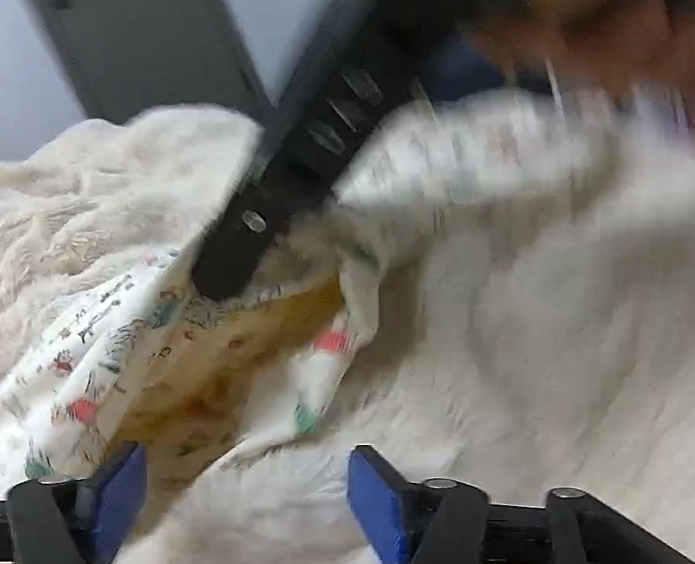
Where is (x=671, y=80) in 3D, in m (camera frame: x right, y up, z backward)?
(0.092, 0.056, -0.137)

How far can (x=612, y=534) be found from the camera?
0.08 m

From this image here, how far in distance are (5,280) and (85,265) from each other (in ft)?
0.25

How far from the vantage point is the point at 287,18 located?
2176 mm

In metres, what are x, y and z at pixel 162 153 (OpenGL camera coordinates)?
(-0.227, 0.164, -0.694)

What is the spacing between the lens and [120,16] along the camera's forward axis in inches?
78.91

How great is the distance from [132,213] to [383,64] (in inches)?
16.84

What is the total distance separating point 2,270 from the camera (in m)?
0.45

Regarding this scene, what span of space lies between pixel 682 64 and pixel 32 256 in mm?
488

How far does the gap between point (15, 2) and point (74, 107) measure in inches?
19.25

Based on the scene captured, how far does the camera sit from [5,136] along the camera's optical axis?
1787 mm

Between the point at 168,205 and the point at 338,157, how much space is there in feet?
1.33

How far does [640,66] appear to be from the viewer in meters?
0.14

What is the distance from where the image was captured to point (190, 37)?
7.369ft

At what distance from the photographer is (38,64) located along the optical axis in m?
1.83

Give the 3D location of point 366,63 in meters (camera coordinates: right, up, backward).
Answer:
(0.004, 0.040, -0.102)

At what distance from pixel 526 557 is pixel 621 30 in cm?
12.5

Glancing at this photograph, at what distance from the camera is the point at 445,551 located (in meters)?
0.08
